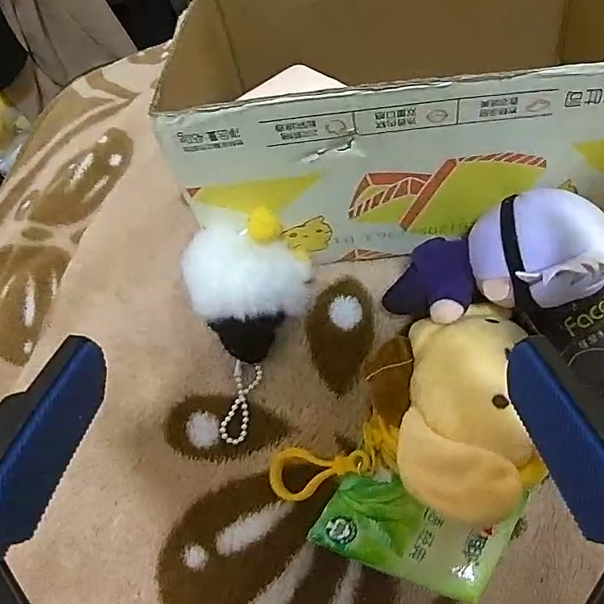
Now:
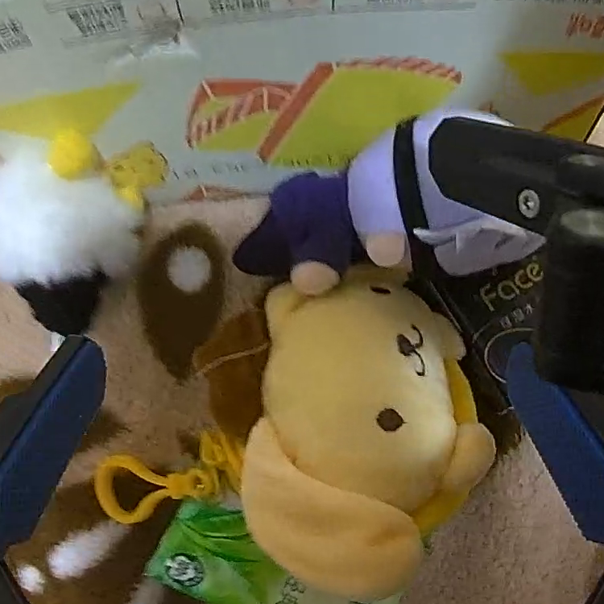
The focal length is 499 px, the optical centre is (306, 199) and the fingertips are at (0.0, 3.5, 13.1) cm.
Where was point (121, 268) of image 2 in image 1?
[295, 310]
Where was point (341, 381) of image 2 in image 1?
[469, 375]
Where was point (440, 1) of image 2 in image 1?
[529, 112]
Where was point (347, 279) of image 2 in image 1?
[468, 314]
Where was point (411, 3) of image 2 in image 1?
[510, 115]
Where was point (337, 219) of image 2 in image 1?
[461, 269]
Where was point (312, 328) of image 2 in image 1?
[446, 345]
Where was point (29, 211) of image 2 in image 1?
[232, 265]
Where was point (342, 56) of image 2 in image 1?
[463, 154]
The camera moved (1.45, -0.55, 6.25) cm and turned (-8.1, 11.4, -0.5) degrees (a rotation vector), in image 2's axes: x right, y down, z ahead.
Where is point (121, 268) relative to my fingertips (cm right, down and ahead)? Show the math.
In image 1: (295, 310)
Lens distortion: too large to triangulate
Estimated depth ≈ 16.4 cm
Right of the camera ≈ -6.5 cm
Down from the camera ≈ 2.4 cm
Offset = (right, down, depth) - fingertips = (-6.5, 2.4, 16.4) - (0.0, 3.5, 13.1) = (-6.5, -1.1, 3.3) cm
If I closed now, would that point be between the fingertips? no
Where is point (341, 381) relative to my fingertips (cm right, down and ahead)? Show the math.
In image 1: (469, 375)
Lens distortion: too large to triangulate
Estimated depth ≈ 11.7 cm
Right of the camera ≈ 0.8 cm
Down from the camera ≈ 4.5 cm
Offset = (right, down, depth) - fingertips = (0.8, 4.5, 11.7) - (0.0, 3.5, 13.1) = (0.8, 1.0, -1.4) cm
If I closed now, would that point be between the fingertips? yes
